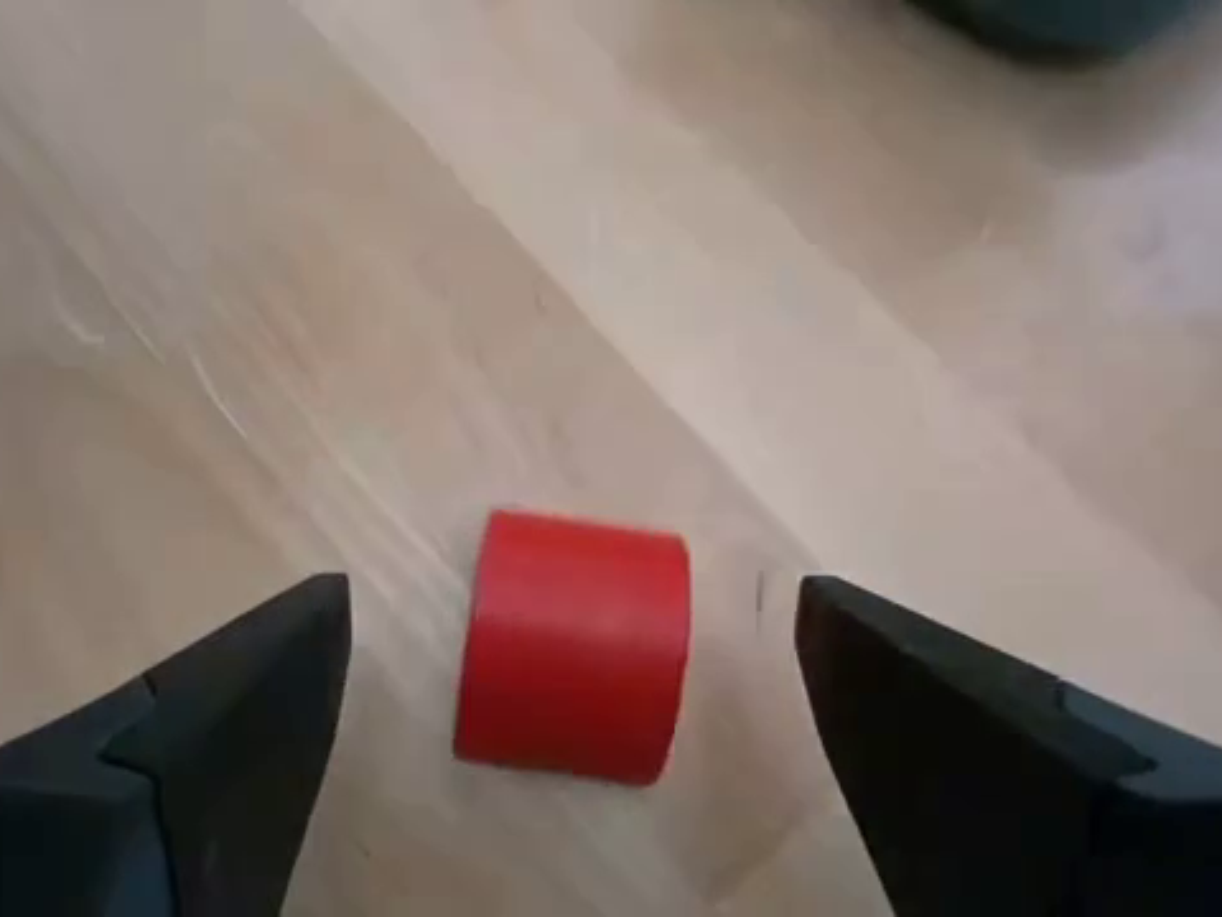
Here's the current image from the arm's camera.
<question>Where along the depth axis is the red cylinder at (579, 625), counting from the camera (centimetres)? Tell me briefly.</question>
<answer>The red cylinder at (579, 625) appears at a camera distance of 11.2 cm.</answer>
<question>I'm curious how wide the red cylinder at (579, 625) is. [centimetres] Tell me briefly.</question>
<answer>Edge to edge, the red cylinder at (579, 625) spans 3.0 cm.</answer>
